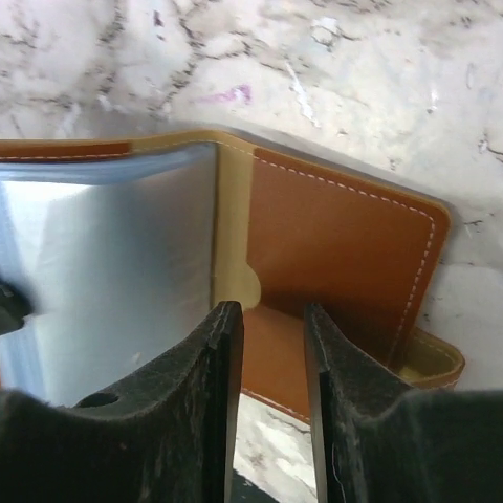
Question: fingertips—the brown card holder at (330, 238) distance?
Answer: 34 mm from the fingertips.

